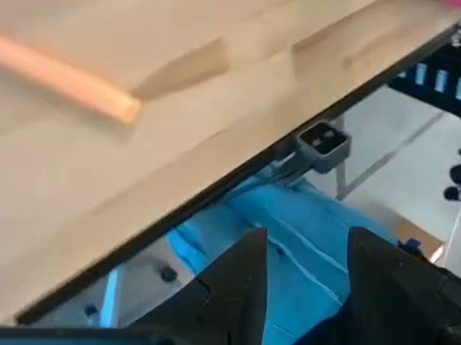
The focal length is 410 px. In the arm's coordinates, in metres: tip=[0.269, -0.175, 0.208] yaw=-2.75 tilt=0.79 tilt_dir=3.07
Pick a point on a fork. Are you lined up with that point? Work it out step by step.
Fork: pixel (38, 66)
Spot straight below the gripper: (44, 36)
Offset right in the picture ≈ -0.010 m
Offset up in the picture ≈ -0.016 m
Picture right, in the arm's axes = (cos(yaw), sin(yaw)) = (cos(-2.75), sin(-2.75)) = (-0.924, -0.382)
Picture up, in the arm's axes = (-sin(yaw), cos(yaw)) = (0.382, -0.924)
Move = offset right × picture right + offset up × picture up = -0.010 × (-0.924, -0.382) + (-0.016) × (0.382, -0.924) = (0.003, 0.019) m
Goal = tip + move = (0.269, -0.175) + (0.003, 0.019) = (0.272, -0.156) m
Distance to move = √(0.003² + 0.019²) = 0.019 m
Lined up (within 0.02 m)? 0.019 < 0.02, so yes
